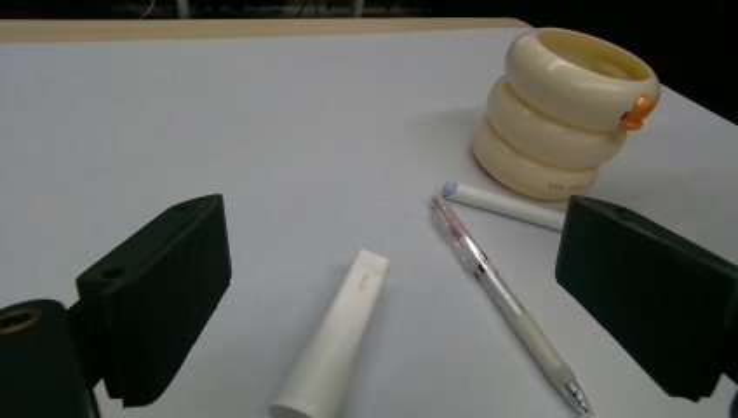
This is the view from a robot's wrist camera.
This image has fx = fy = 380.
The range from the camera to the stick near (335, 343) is 0.160 metres.
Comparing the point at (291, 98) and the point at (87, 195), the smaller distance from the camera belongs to the point at (87, 195).
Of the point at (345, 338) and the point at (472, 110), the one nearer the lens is the point at (345, 338).
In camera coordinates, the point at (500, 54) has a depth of 0.500 metres.
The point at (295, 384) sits 0.145 metres from the camera.
